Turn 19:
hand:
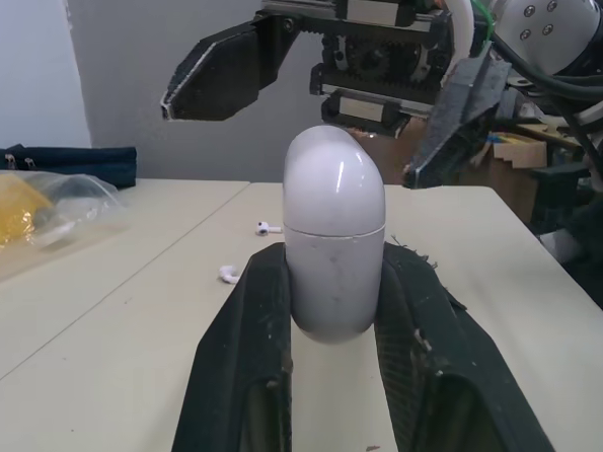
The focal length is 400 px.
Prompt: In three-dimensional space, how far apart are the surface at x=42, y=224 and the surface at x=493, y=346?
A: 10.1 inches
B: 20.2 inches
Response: B: 20.2 inches

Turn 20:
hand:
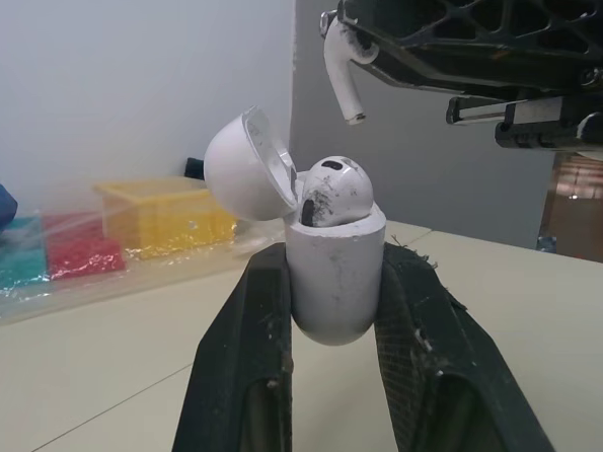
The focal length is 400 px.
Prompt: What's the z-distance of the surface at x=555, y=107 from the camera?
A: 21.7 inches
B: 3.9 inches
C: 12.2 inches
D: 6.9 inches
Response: B: 3.9 inches

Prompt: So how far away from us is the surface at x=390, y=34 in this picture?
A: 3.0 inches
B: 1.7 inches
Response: A: 3.0 inches

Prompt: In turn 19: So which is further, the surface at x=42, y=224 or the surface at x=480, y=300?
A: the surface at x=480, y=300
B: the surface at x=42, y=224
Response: B: the surface at x=42, y=224

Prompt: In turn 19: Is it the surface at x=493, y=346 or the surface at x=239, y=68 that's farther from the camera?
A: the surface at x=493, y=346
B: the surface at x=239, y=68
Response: B: the surface at x=239, y=68

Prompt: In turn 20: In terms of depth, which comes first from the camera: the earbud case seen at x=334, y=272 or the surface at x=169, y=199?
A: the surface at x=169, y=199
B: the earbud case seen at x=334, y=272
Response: B: the earbud case seen at x=334, y=272

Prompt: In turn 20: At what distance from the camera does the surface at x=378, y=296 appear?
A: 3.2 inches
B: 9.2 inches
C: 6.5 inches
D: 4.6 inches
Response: A: 3.2 inches

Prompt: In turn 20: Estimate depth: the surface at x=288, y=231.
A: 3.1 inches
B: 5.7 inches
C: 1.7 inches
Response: A: 3.1 inches

